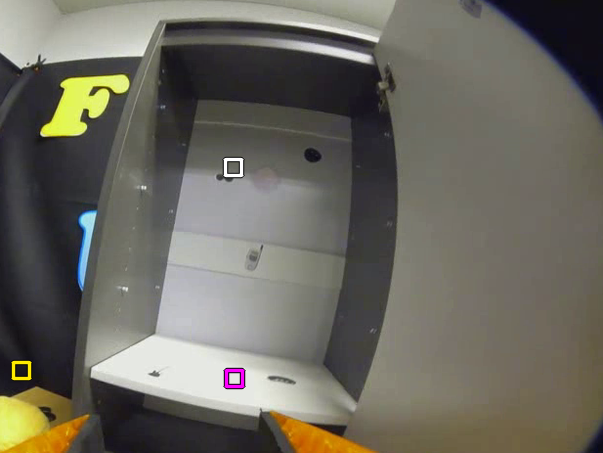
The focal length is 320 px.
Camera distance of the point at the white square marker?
0.607 meters
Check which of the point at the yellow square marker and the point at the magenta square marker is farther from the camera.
The point at the yellow square marker
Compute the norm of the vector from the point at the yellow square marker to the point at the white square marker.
0.796 meters
